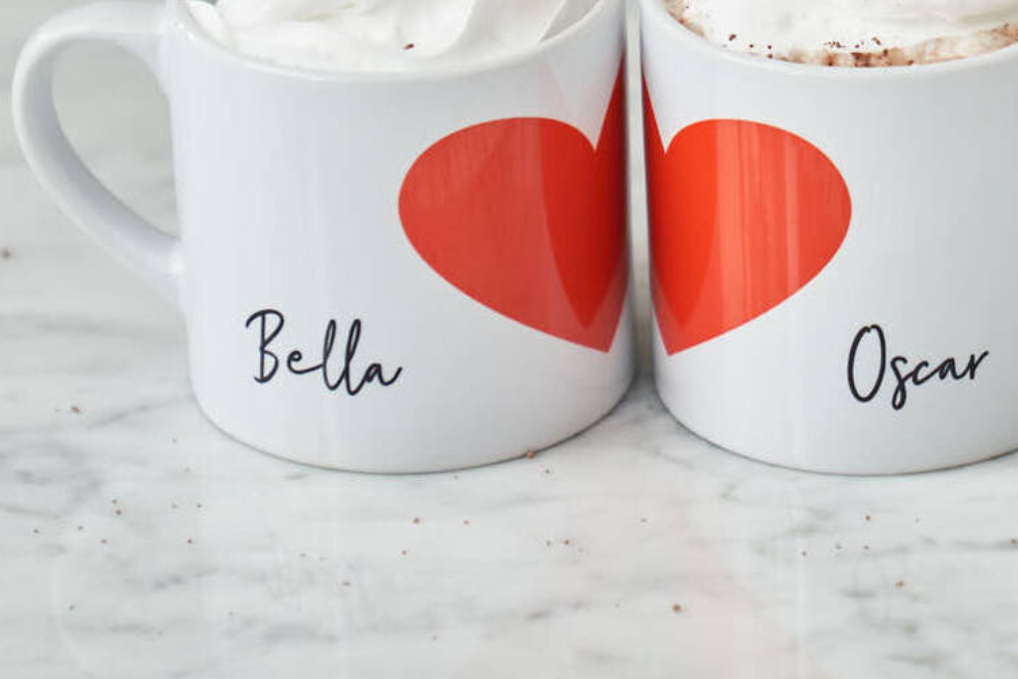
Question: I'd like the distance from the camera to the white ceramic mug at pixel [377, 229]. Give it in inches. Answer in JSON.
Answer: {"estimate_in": 20.2}

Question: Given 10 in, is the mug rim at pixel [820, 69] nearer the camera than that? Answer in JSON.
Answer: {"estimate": false}

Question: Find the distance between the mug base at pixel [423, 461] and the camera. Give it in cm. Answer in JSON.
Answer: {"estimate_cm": 53.2}

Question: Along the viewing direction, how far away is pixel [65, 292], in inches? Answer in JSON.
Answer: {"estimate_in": 23.4}

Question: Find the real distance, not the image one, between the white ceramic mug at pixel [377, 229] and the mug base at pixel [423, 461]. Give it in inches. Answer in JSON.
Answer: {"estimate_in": 1.8}

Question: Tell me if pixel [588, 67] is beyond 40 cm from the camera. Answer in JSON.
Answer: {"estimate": true}

